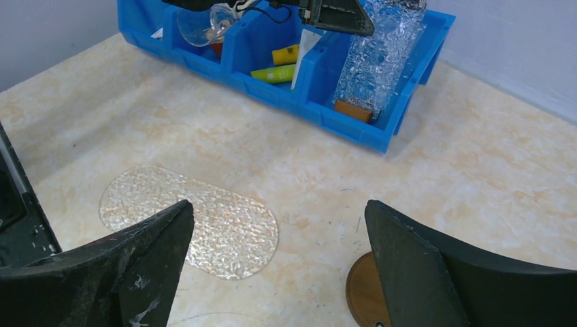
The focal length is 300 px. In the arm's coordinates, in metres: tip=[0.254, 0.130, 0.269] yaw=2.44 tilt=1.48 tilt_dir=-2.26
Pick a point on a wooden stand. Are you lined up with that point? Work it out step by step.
Wooden stand: at (365, 298)
Where the gripper would land if lowered straight down: (296, 303)
Error right in the picture ≈ 0.079 m
Error up in the picture ≈ 0.000 m
Picture right, in the arm's axes = (cos(yaw), sin(yaw)) = (cos(2.44), sin(2.44)) = (-0.764, 0.645)
Picture up, in the arm's axes = (-sin(yaw), cos(yaw)) = (-0.645, -0.764)
Move = error right × picture right + error up × picture up = 0.079 × (-0.764, 0.645) + 0.000 × (-0.645, -0.764) = (-0.060, 0.051) m
New position = tip + move = (0.254, 0.130) + (-0.060, 0.051) = (0.194, 0.181) m
Length of the move = √((-0.060)² + 0.051²) = 0.079 m
Lined up (within 0.02 m)? 0.079 ≥ 0.02, so no
